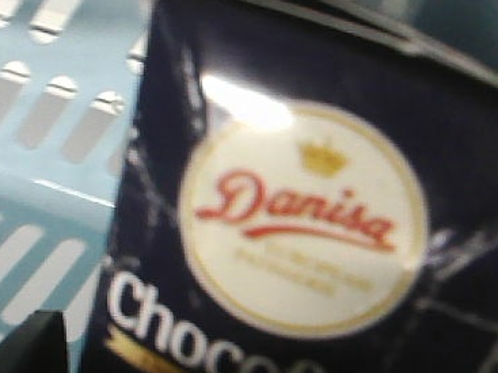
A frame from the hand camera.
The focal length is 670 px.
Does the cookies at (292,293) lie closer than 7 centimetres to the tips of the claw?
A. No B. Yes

B

